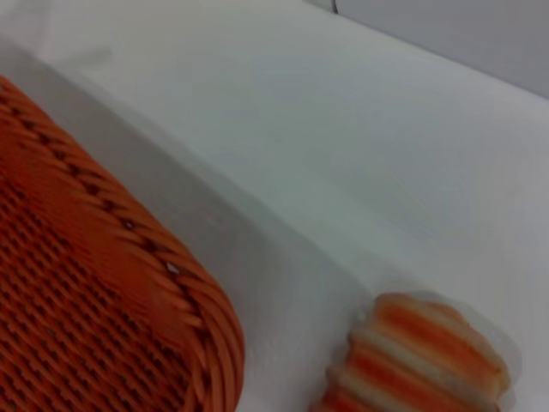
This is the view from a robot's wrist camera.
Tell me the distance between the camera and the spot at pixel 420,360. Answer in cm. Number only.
22.0

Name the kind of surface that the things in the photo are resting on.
A plain white surface

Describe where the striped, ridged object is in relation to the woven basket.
The striped, ridged object is next to the basket, to its right.

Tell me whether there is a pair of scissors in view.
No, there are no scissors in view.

